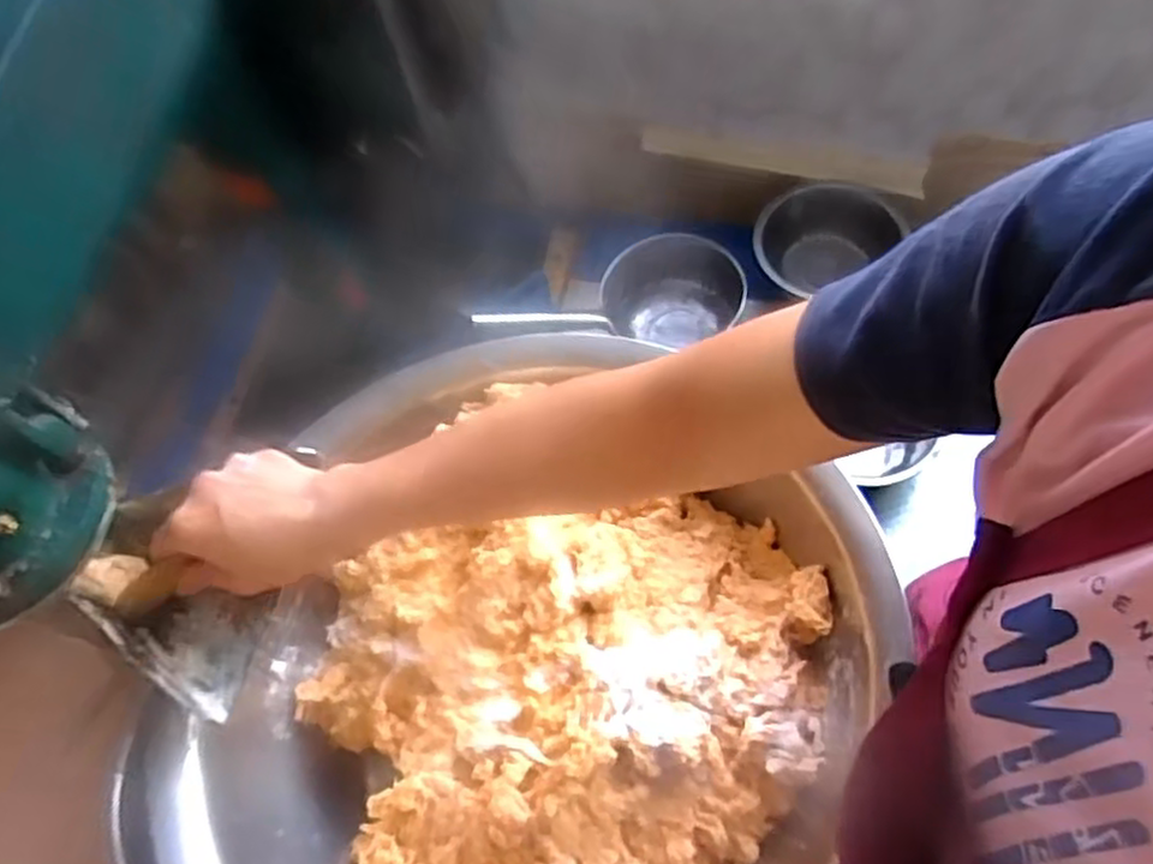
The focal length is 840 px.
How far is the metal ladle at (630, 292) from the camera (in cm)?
96.9
